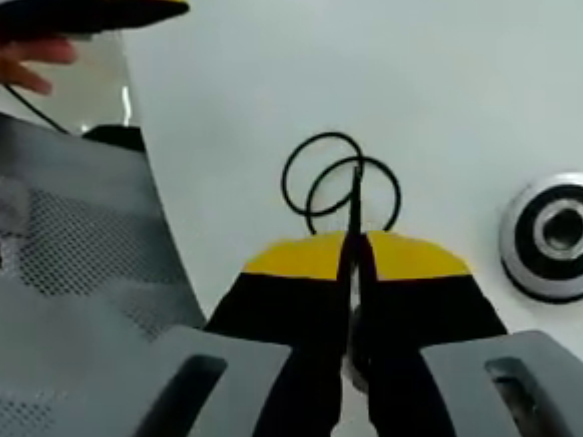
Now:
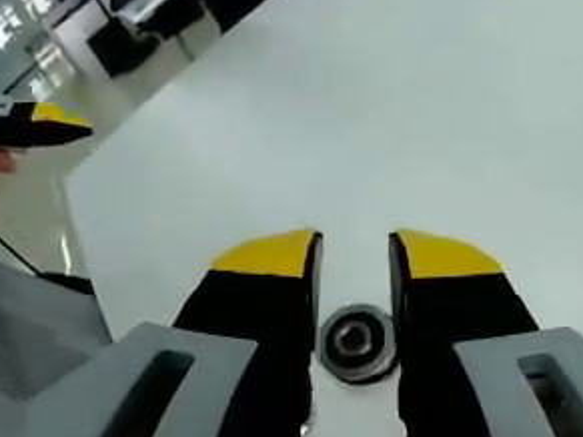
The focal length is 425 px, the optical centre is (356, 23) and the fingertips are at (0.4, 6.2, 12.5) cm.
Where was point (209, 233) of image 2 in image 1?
[269, 82]
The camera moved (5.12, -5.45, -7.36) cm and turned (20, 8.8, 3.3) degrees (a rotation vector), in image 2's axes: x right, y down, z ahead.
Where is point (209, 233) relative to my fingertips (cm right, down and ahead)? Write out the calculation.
Match in image 1: (269, 82)
Lens distortion: too large to triangulate
Estimated depth ≈ 28.6 cm
Right of the camera ≈ -11.4 cm
Down from the camera ≈ 16.2 cm
From the fingertips = (right, down, depth) - fingertips = (-11.4, 16.2, 28.6) - (0.4, 6.2, 12.5) = (-11.8, 10.0, 16.1) cm
Would closing now pinch that exact spot? no
